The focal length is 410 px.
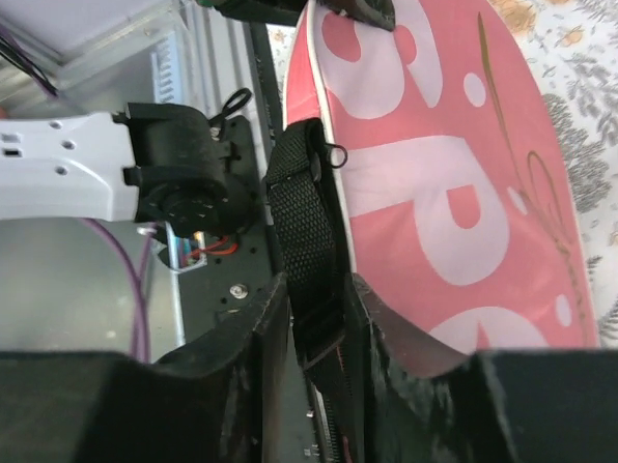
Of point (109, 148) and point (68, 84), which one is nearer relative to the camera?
point (109, 148)

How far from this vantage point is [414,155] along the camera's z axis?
18.4 centimetres

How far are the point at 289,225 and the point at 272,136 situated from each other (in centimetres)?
30.0

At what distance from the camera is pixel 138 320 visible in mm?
437

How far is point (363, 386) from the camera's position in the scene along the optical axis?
0.090 m

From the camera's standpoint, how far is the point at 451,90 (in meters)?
0.220

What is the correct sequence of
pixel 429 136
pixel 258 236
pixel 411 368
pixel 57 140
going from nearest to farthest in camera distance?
pixel 411 368, pixel 429 136, pixel 57 140, pixel 258 236

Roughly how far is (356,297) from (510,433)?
87mm

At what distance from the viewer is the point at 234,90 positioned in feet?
1.484

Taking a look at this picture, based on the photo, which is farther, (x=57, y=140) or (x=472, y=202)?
(x=57, y=140)

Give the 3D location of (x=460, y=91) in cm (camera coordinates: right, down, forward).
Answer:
(8.6, -7.9, 22.6)

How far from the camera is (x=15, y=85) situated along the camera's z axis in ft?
1.971

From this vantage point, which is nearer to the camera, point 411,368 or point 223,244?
point 411,368

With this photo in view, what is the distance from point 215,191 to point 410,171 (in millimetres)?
174

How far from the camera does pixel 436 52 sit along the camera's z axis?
0.219 meters

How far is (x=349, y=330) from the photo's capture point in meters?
0.124

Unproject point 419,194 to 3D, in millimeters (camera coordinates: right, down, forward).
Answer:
(49, -16, 178)

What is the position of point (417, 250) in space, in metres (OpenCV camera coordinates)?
(0.045, 0.008, 0.169)

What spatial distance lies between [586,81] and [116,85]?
1.713 ft

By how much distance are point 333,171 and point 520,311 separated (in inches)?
4.85

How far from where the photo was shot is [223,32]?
47.7cm

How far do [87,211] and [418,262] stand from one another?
0.223 m

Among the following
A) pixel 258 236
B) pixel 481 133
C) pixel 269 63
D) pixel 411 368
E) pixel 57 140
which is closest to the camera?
pixel 411 368
